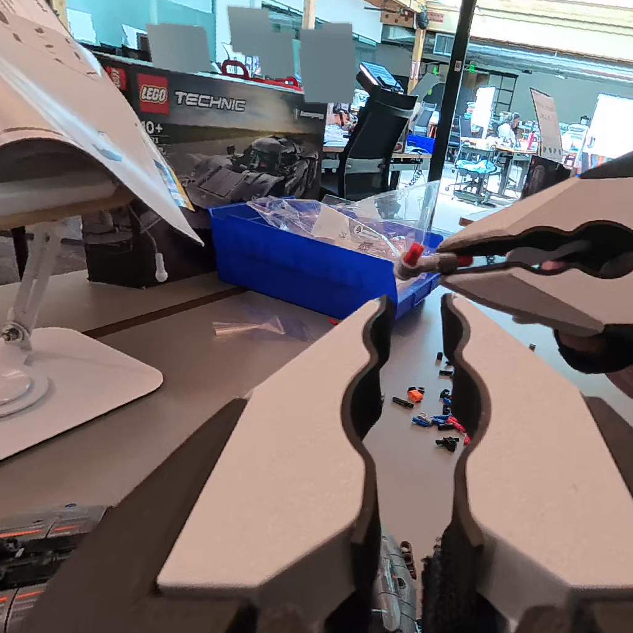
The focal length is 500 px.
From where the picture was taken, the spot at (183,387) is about 0.50 meters away.
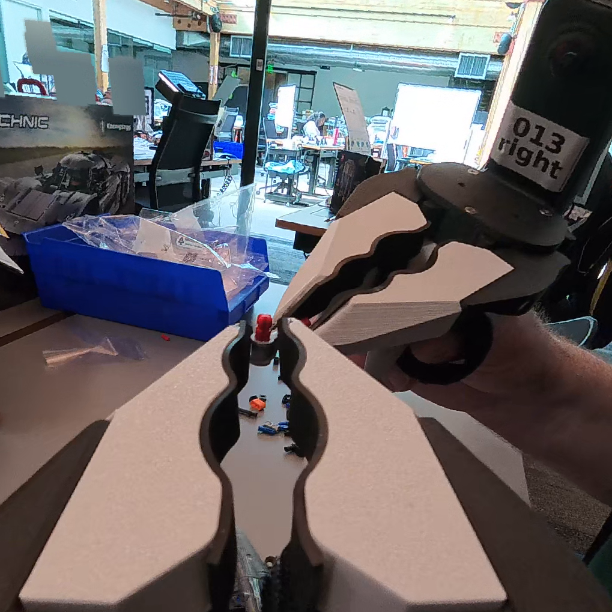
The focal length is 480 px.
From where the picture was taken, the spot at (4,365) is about 0.50 meters away.
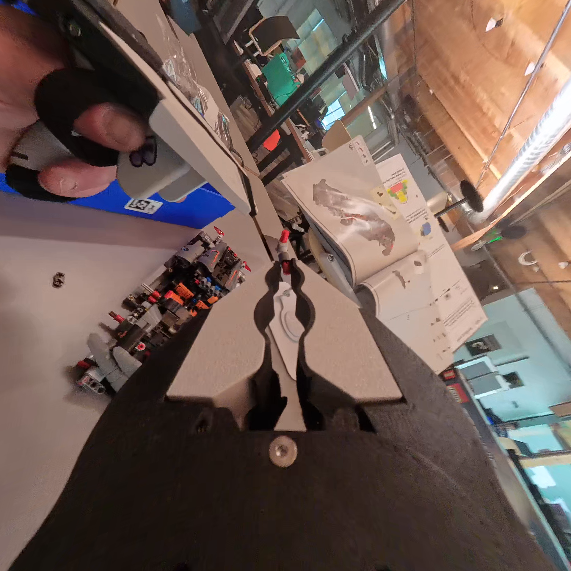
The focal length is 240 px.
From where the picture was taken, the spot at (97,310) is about 0.26 meters away.
